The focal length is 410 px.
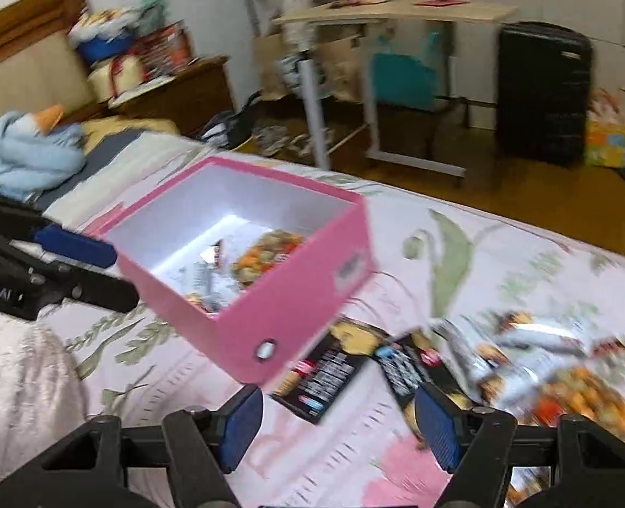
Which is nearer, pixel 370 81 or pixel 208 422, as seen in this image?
pixel 208 422

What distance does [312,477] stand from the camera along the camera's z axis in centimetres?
31.0

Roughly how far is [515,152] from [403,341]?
1404 mm

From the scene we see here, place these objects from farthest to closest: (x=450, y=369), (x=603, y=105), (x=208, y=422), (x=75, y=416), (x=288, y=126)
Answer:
1. (x=288, y=126)
2. (x=603, y=105)
3. (x=75, y=416)
4. (x=450, y=369)
5. (x=208, y=422)

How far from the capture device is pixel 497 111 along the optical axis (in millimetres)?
1432

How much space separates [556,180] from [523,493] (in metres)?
1.402

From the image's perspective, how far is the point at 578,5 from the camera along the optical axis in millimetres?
1116

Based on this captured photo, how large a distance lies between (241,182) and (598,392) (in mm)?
514

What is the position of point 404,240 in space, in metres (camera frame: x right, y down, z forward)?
(0.119, -0.019, 0.529)

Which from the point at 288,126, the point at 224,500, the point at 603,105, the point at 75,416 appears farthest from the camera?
the point at 288,126

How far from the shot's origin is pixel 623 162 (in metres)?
1.306

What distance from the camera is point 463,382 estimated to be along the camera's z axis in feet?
1.101

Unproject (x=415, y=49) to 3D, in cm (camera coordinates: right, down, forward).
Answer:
(44.9, -94.3, 167.6)

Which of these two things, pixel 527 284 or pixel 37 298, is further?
pixel 527 284

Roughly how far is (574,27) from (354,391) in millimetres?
1629

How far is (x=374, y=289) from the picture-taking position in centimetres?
47.2

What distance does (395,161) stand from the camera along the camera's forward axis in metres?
1.499

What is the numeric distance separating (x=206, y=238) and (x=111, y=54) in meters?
1.102

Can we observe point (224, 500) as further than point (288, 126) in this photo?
No

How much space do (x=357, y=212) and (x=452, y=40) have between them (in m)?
1.450

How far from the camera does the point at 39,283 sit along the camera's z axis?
15.8 centimetres

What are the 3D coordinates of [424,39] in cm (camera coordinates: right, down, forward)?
(47.9, -97.5, 162.4)

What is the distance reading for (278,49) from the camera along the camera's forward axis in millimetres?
1772
